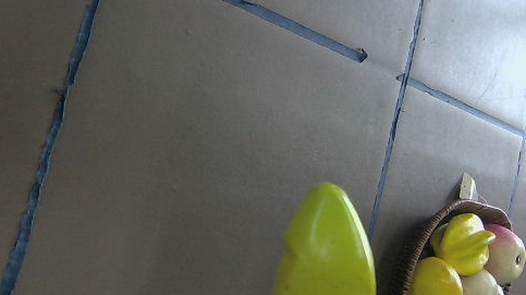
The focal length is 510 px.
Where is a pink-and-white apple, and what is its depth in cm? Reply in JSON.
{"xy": [508, 249], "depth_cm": 67.4}
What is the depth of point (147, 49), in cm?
37.8
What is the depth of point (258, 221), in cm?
47.0
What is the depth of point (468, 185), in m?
0.737
